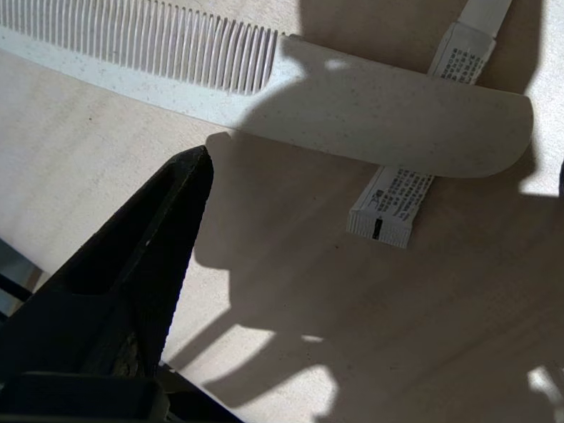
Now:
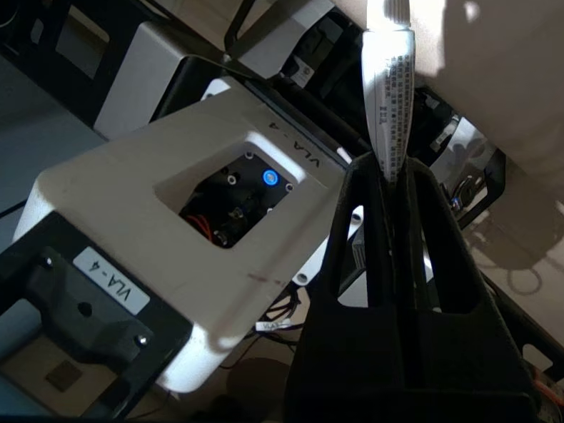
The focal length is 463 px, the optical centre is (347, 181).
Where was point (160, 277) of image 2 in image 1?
out of view
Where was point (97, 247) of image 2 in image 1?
out of view
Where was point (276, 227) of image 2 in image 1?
out of view
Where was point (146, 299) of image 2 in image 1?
out of view
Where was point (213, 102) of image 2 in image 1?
out of view
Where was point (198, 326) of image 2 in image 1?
out of view
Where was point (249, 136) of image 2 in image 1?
out of view
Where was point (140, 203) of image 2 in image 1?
out of view
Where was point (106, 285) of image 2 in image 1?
out of view
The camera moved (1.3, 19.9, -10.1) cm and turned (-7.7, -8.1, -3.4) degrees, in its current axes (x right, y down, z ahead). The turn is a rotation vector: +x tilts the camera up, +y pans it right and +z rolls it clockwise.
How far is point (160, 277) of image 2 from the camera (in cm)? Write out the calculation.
Match in image 1: out of view, so can't triangulate
Estimated depth ≈ 23.8 cm
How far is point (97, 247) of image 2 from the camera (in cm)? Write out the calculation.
Match in image 1: out of view, so can't triangulate
Estimated depth ≈ 22.9 cm
